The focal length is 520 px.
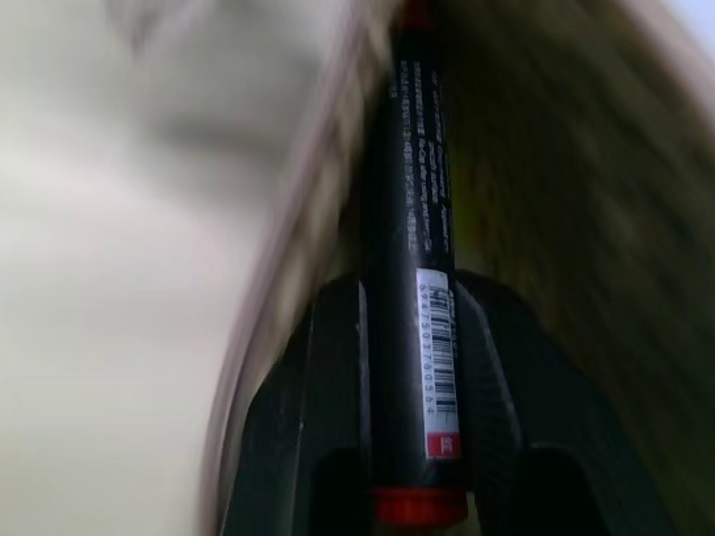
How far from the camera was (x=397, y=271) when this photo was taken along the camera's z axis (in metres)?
0.085

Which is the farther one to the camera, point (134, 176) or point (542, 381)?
point (134, 176)

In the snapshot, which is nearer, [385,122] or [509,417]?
[509,417]

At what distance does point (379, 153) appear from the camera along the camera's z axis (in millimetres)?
95

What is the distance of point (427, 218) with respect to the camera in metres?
0.090

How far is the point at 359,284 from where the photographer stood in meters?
0.087

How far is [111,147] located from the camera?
126 mm

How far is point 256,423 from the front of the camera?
0.200ft

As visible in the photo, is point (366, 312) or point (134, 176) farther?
point (134, 176)

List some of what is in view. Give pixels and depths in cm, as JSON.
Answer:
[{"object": "red marker", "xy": [410, 208], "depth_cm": 9.0}]

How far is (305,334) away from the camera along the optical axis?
0.075m

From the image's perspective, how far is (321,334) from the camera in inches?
2.84

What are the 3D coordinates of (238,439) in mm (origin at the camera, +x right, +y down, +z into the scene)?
(-15, 22, 66)

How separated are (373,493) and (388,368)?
0.058 ft

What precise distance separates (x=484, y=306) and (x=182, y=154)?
0.096 m

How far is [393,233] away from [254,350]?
0.101 ft

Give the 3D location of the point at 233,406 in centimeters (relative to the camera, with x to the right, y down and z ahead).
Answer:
(-1.8, 2.0, 7.3)
